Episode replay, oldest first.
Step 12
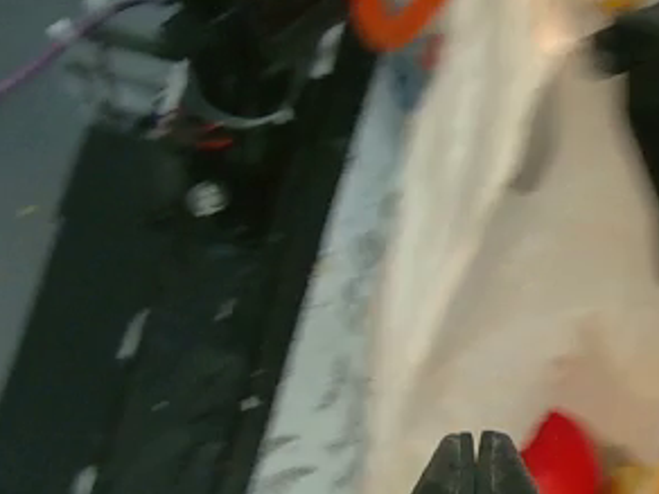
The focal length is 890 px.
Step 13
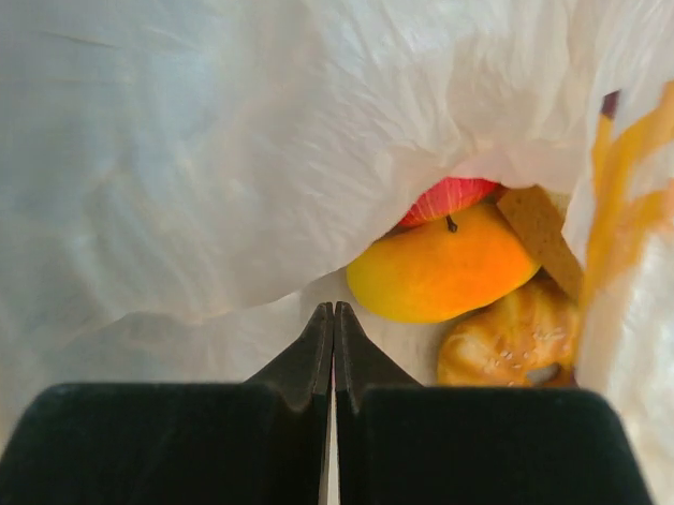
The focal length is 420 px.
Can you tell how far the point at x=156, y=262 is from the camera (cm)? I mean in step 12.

52.2 centimetres

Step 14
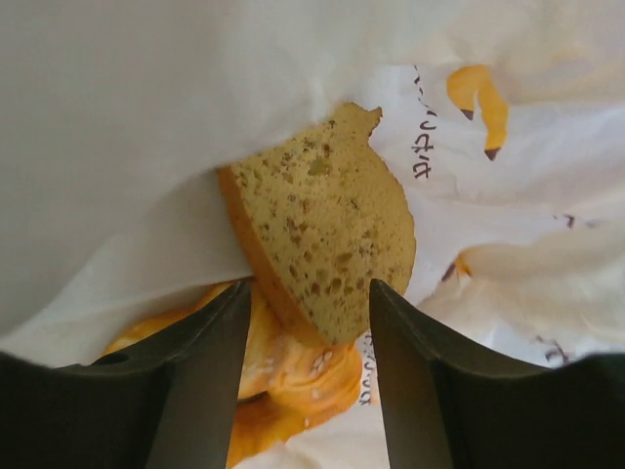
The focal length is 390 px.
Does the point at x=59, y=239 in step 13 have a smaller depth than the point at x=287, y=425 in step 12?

Yes

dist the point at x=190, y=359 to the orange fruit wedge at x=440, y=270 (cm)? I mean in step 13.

15.9 centimetres

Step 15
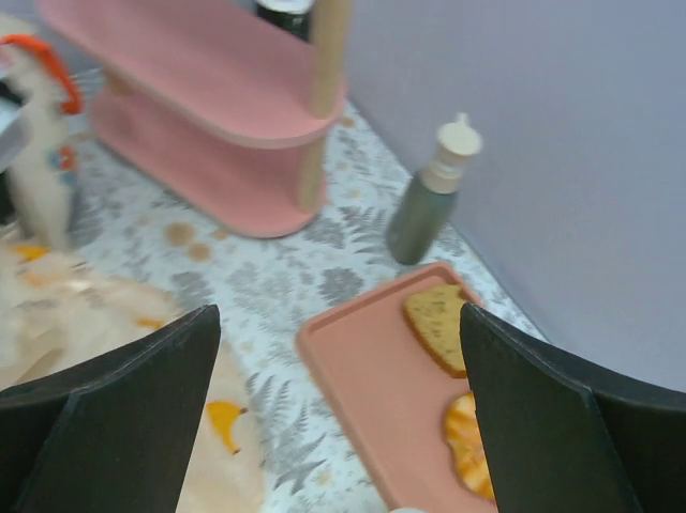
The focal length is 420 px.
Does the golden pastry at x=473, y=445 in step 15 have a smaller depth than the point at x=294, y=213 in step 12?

Yes

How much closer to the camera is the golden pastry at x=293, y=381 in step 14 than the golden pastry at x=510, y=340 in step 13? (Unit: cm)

7.6 centimetres

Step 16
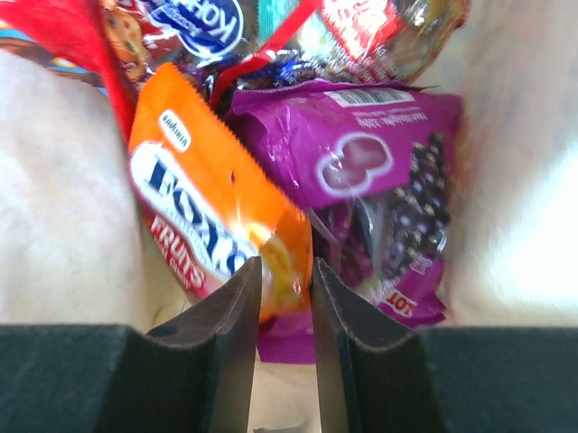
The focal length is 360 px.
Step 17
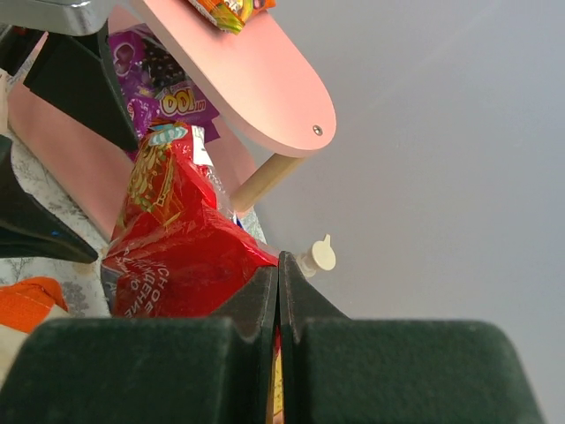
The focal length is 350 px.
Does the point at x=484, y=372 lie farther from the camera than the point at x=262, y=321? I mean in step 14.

No

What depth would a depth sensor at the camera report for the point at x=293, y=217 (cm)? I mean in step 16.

15.5 centimetres

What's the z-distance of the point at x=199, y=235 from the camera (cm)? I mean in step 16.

17.7 centimetres

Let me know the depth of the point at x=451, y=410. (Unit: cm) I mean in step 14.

6.0 centimetres

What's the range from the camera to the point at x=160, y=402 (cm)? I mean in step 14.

6.2 centimetres

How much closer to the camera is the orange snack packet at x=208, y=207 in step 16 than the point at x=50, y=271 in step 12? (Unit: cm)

34.5 centimetres

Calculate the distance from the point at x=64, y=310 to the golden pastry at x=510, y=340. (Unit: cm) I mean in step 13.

26.1 centimetres

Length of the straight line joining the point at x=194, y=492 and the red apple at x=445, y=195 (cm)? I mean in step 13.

20.5 centimetres

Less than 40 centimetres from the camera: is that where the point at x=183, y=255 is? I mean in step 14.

Yes

